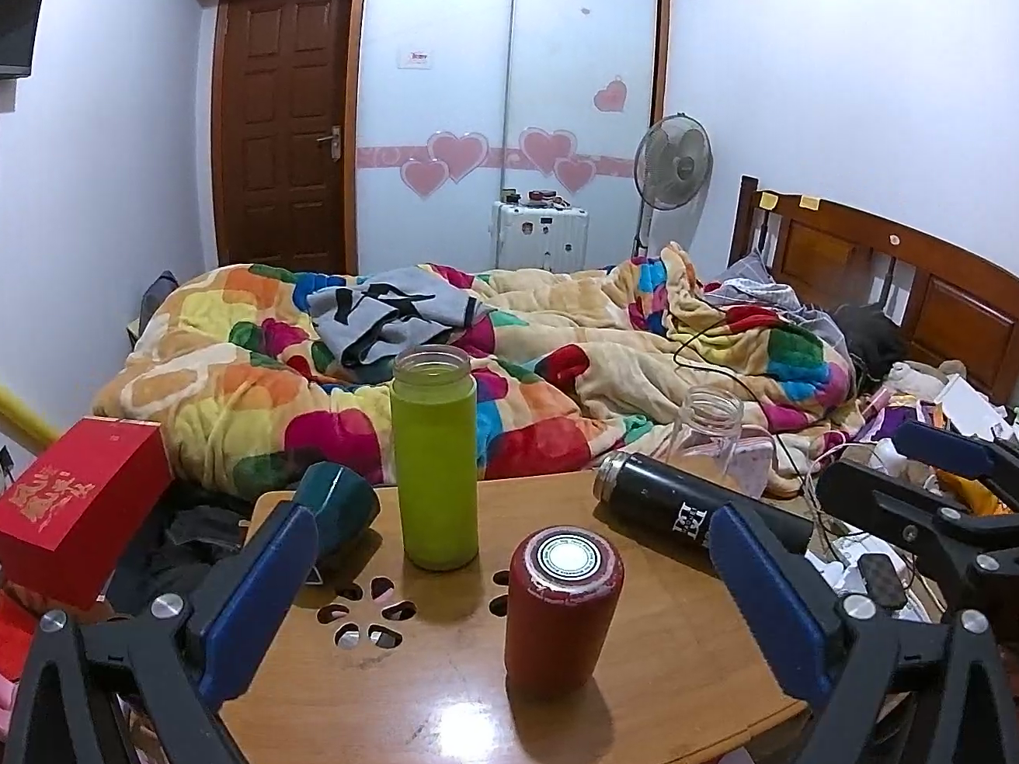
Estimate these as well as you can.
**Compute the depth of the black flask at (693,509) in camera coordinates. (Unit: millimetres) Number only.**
388

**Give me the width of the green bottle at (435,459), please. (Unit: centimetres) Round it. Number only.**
6

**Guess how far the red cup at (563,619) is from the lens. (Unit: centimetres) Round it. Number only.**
22

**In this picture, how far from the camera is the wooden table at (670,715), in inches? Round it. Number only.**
10

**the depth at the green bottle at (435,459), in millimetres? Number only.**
332

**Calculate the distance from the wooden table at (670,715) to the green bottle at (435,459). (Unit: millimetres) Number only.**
253

